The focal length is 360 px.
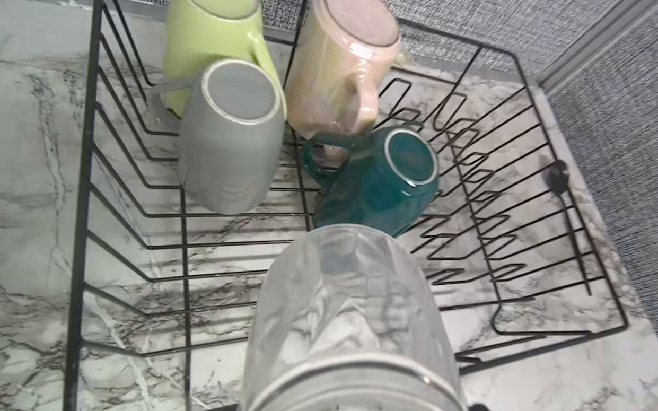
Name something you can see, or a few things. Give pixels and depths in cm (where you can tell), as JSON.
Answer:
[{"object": "black spoon", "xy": [558, 173], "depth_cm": 56.5}, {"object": "clear glass", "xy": [351, 326]}]

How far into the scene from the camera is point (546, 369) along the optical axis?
0.413 m

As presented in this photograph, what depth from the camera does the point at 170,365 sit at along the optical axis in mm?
271

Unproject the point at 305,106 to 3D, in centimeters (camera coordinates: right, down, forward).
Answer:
(-2.0, -8.5, 33.6)

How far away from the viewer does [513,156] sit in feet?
1.802

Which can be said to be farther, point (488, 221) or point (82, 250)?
point (488, 221)

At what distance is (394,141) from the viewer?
0.865 ft

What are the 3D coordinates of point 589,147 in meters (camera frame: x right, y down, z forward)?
(0.502, -0.104, 0.667)

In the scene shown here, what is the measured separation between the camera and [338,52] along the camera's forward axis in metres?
0.288

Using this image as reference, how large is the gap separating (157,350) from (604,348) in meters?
0.554

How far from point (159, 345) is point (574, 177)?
66.4cm

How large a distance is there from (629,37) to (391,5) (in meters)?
0.450

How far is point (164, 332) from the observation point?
278mm

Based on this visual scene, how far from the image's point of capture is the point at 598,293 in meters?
0.507

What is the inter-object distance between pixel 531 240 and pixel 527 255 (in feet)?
0.086

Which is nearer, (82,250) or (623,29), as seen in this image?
(82,250)

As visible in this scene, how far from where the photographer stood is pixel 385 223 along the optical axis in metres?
0.280

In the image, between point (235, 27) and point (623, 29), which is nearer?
point (235, 27)
